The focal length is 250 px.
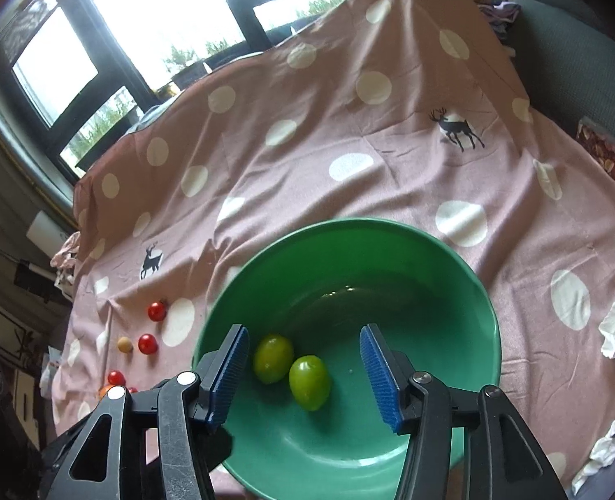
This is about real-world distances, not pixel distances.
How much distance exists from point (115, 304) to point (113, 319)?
2.8cm

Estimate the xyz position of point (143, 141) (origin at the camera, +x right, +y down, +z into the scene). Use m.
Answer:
(-0.397, -0.270, 0.484)

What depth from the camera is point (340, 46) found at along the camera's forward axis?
1.285 feet

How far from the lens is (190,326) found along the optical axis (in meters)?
0.292

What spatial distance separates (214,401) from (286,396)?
152 millimetres

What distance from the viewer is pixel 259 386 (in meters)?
0.201

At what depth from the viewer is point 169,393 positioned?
2.47 inches

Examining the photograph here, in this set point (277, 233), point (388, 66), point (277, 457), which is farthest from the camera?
point (388, 66)

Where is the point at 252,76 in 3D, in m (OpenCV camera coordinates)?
(-0.119, -0.384, 0.457)

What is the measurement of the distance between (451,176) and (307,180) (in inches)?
8.10

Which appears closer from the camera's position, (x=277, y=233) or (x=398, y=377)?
(x=398, y=377)

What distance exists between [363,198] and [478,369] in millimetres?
240

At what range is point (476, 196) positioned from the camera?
0.260 metres

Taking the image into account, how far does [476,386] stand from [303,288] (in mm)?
166

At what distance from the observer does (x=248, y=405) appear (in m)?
0.182

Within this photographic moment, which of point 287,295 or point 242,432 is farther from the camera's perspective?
point 287,295

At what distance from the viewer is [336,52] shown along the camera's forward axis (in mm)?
398

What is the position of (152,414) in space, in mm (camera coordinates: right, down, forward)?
(-50, 52, 58)

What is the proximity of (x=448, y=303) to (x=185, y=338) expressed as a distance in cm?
29.5

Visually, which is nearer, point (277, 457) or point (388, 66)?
point (277, 457)

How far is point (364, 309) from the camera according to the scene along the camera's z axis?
219mm

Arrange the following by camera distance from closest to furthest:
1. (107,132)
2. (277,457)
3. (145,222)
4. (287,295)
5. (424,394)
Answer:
(424,394), (277,457), (287,295), (145,222), (107,132)

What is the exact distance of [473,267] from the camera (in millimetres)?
203
